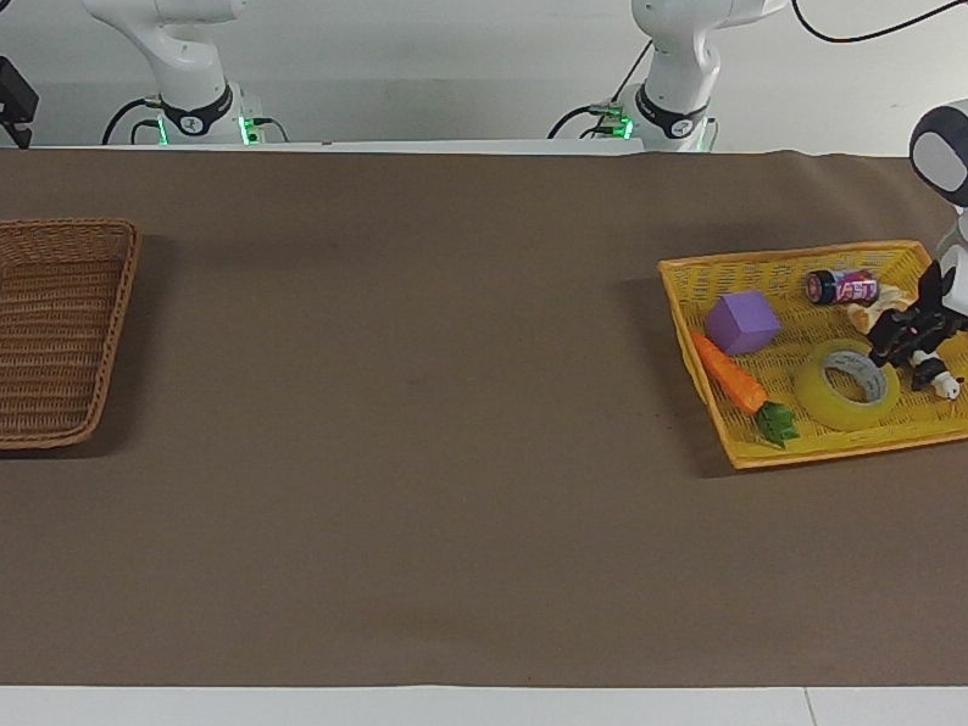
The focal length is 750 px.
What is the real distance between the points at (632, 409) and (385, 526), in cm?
35.3
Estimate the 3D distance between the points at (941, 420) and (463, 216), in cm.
70.1
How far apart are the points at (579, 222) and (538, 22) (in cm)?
79.9
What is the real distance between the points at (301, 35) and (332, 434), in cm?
114.9
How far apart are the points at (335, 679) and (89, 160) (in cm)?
88.9
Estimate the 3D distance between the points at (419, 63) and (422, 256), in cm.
89.2
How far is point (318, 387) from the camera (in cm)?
98.8
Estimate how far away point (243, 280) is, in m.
1.08
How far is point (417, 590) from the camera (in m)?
0.84
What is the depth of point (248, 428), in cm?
95.2
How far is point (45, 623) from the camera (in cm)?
81.3
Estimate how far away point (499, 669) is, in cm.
79.0
